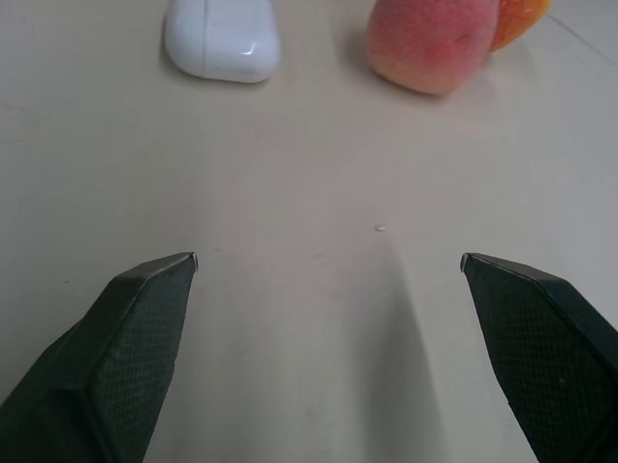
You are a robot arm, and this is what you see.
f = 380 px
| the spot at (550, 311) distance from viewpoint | 7 centimeters |
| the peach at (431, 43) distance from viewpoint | 17 centimeters |
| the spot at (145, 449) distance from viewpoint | 7 centimeters |
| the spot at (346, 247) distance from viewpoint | 14 centimeters |
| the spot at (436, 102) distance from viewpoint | 20 centimeters |
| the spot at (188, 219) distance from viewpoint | 13 centimeters |
